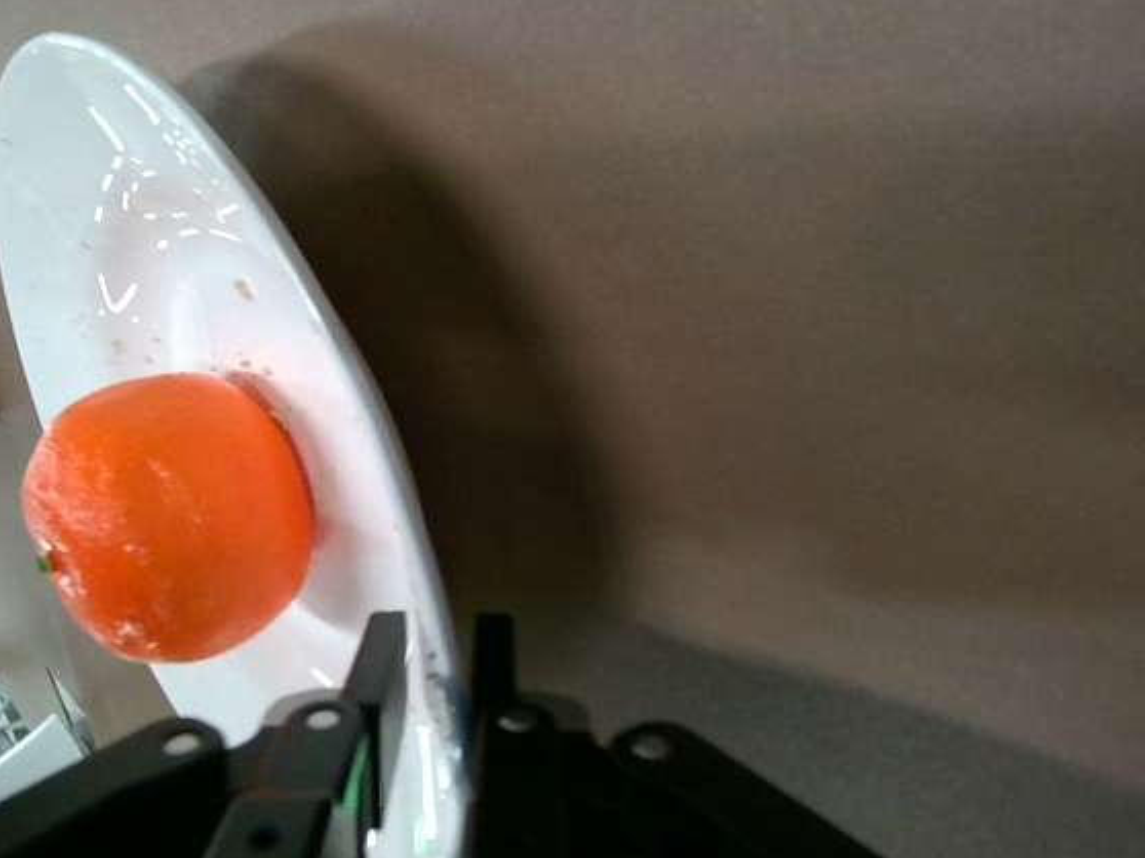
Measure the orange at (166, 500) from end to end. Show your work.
Actual size ~ 6.7 cm
Endpoints: (114, 386), (233, 645)
Apparent size = sqrt((233 - 114)**2 + (645 - 386)**2) = 285 px
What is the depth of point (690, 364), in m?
0.124
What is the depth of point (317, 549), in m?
0.209
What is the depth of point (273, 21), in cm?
16.9
